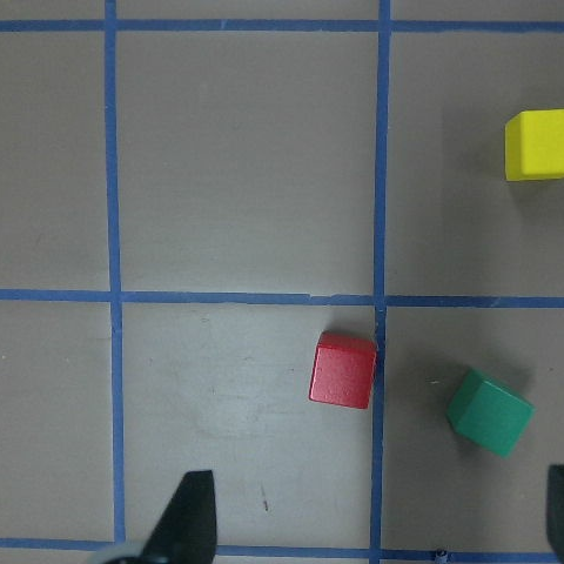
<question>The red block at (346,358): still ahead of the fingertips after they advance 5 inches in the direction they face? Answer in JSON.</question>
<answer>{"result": true}</answer>
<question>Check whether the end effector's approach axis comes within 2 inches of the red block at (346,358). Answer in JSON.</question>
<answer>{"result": true}</answer>
